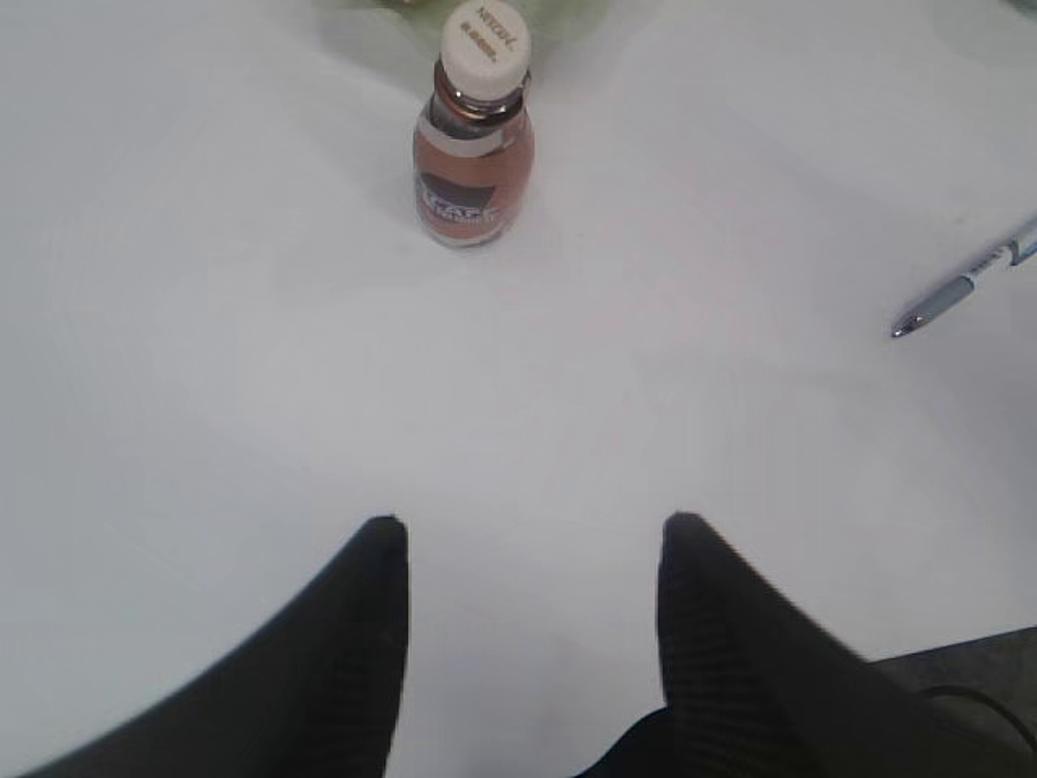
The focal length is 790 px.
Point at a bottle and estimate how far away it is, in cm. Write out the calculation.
Pixel: (473, 133)
Opposite edges: (417, 123), (530, 123)
Apparent span = 530 - 417 = 113 px
Real span ≈ 5.0 cm
Distance = focal length × real span / apparent span = 790 × 5.0 / 113 = 35.0 cm
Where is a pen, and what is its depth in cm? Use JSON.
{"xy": [1010, 255], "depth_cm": 47.2}
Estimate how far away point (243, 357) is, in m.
0.42
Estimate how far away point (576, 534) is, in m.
0.42
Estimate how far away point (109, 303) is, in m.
0.42
